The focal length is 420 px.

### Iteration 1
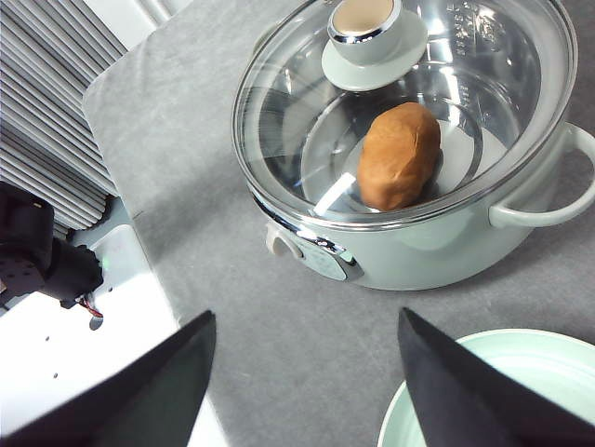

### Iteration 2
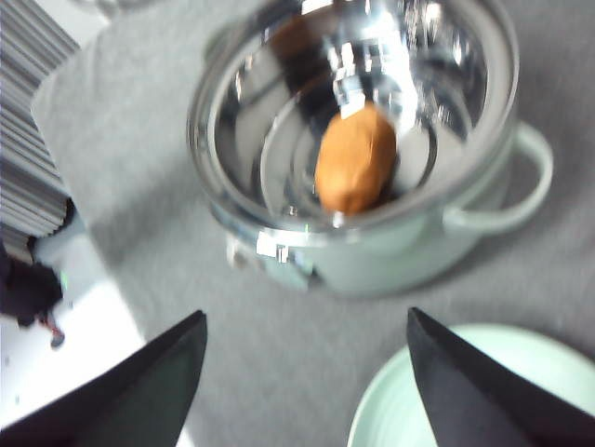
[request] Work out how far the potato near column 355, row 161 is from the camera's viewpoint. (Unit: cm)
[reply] Approximately 31 cm
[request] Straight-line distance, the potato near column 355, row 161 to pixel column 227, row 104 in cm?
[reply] Approximately 13 cm
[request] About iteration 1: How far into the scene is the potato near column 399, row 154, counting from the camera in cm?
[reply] Approximately 31 cm
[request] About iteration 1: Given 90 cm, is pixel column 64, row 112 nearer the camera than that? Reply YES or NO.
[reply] NO
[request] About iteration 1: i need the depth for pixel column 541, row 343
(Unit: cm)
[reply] Approximately 30 cm
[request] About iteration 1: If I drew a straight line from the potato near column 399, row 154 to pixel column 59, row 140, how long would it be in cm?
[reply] Approximately 140 cm
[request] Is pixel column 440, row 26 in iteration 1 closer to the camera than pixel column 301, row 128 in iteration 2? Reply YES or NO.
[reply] YES
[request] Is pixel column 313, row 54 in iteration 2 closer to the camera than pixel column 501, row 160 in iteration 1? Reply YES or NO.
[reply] NO
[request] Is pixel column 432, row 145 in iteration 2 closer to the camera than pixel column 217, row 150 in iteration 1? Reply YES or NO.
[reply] YES
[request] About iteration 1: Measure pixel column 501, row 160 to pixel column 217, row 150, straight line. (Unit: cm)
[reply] Approximately 37 cm
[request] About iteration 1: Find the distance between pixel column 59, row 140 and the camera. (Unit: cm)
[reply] Approximately 138 cm
